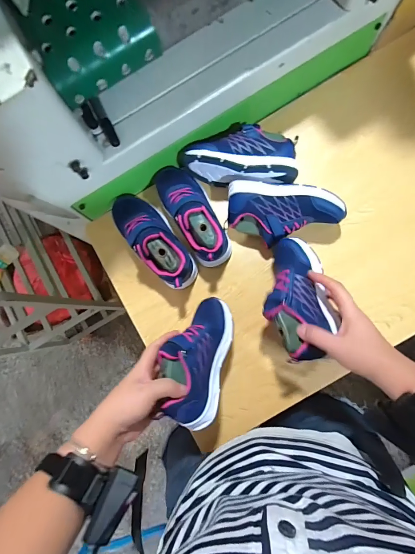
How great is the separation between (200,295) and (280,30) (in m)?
0.441

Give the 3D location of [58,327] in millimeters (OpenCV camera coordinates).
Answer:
(-501, 171, 1044)

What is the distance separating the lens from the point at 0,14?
0.330 meters

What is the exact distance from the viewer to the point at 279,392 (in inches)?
20.77

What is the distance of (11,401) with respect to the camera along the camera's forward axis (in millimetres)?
1389

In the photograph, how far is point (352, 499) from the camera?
0.240 meters

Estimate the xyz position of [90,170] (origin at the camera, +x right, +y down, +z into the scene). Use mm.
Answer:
(-177, -161, 472)

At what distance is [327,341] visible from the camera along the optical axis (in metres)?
0.410

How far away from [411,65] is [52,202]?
0.690 m

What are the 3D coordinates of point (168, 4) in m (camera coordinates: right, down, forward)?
(-0.047, -0.325, 0.371)

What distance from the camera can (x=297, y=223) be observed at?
0.520 meters

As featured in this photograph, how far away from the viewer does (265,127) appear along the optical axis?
1.931ft

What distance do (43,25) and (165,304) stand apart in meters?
0.424

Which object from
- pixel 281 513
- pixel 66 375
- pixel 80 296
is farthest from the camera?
pixel 66 375

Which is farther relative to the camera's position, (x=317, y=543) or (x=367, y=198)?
(x=367, y=198)

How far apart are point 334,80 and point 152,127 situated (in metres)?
0.378

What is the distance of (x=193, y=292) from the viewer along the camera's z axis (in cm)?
56.5

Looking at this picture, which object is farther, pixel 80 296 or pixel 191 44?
pixel 80 296

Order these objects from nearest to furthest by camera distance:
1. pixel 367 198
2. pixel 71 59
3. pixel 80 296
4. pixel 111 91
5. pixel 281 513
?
1. pixel 281 513
2. pixel 71 59
3. pixel 111 91
4. pixel 367 198
5. pixel 80 296

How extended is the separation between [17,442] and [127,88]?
1467mm

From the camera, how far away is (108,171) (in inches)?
19.29

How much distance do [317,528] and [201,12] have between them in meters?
0.534

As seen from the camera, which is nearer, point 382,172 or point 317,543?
point 317,543
